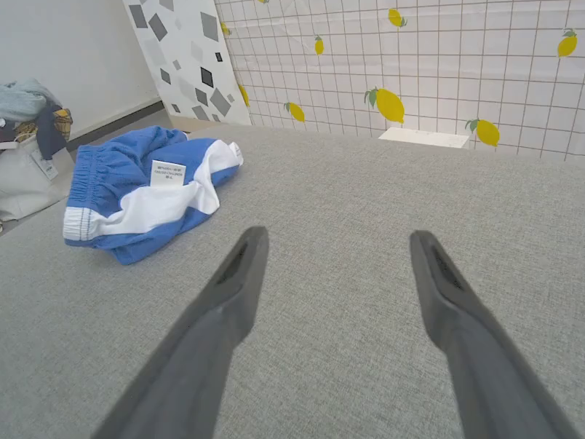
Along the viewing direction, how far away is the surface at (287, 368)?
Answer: 8.1 inches
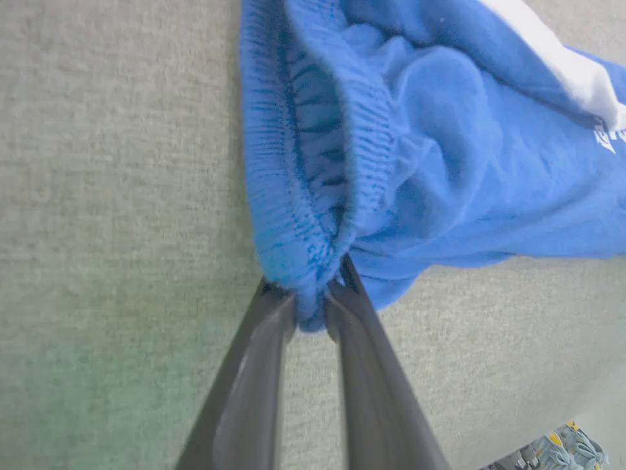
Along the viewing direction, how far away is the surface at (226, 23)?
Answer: 4.3 inches
